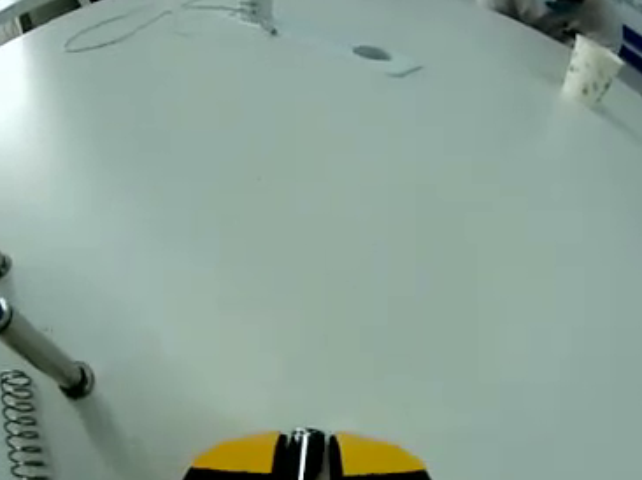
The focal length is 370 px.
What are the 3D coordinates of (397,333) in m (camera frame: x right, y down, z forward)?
(0.032, 0.039, 0.149)

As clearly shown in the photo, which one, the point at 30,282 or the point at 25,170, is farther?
the point at 25,170

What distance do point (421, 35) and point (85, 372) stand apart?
0.490 meters

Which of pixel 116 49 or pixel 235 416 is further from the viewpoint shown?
pixel 116 49

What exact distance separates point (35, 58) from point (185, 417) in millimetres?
546

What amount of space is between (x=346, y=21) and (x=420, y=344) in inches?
16.86

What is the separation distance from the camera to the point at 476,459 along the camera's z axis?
114mm

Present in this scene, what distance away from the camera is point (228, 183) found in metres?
0.200

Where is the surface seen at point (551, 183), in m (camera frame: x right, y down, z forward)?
(0.170, -0.044, 0.232)

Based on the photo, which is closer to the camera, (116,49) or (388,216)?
(388,216)

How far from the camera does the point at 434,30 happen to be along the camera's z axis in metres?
0.442

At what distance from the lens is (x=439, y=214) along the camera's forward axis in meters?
0.197

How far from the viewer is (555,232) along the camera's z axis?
198 millimetres

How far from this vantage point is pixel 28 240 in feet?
0.535

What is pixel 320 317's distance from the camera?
15.1cm

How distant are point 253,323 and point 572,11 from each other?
1.227m

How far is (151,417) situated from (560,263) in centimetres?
22.0

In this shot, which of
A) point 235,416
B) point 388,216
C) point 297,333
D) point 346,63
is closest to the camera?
point 235,416

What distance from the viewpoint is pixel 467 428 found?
12.3 cm

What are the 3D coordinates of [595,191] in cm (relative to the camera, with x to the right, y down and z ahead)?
(22.1, -4.2, 23.6)

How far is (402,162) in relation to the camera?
225 millimetres

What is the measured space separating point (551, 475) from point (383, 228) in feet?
0.473

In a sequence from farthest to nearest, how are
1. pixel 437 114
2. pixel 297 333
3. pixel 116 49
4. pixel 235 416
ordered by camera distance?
pixel 116 49 → pixel 437 114 → pixel 297 333 → pixel 235 416
